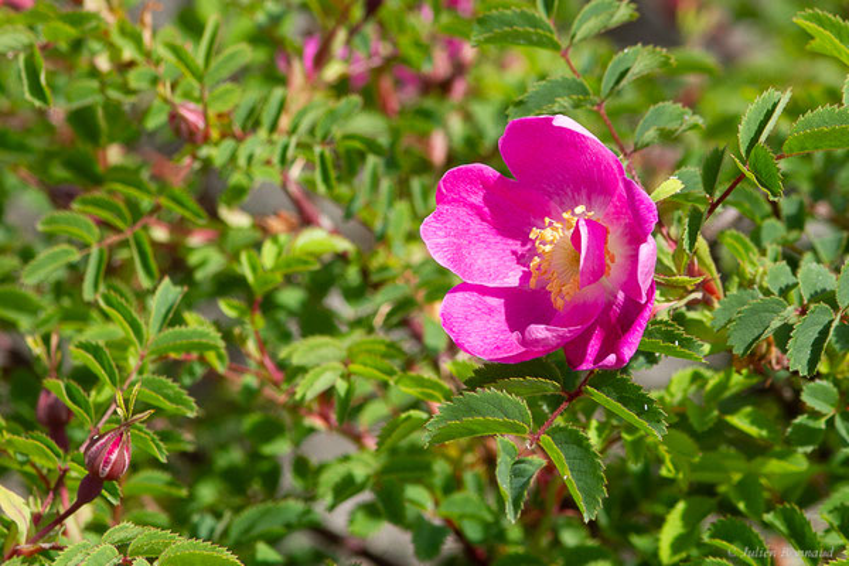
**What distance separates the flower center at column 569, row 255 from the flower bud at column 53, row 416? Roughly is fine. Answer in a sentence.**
As the crow flies, the flower center at column 569, row 255 to the flower bud at column 53, row 416 is 4 inches.

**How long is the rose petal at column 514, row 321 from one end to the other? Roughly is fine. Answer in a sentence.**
In the real world, the longest dimension of the rose petal at column 514, row 321 is about 1 inch.

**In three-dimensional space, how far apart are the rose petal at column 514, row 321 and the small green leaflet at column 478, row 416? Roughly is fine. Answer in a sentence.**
A straight line from the rose petal at column 514, row 321 to the small green leaflet at column 478, row 416 would be 1 inch long.

